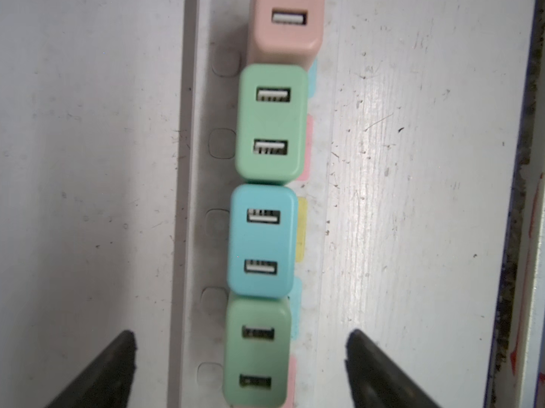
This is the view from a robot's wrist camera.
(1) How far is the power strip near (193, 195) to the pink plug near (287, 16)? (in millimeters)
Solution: 91mm
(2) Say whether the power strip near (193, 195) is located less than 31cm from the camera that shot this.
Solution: Yes
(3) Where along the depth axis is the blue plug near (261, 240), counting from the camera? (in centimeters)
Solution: 9.7cm
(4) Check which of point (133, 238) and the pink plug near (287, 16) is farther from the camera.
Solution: Point (133, 238)
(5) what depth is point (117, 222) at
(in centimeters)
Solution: 16.5cm
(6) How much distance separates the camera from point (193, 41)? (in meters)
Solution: 0.160m
